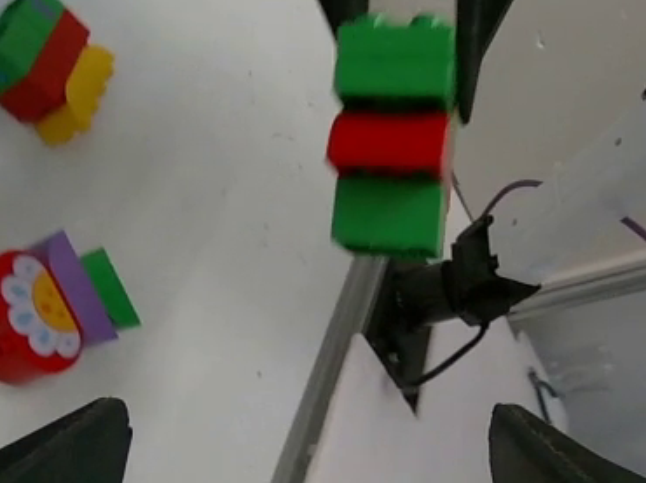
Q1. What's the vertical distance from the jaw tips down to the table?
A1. 0.230 metres.

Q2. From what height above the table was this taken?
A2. 0.315 metres.

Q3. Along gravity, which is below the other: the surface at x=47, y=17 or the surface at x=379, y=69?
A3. The surface at x=47, y=17.

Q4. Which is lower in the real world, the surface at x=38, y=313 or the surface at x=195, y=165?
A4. The surface at x=195, y=165.

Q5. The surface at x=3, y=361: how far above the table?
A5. 0.017 metres.

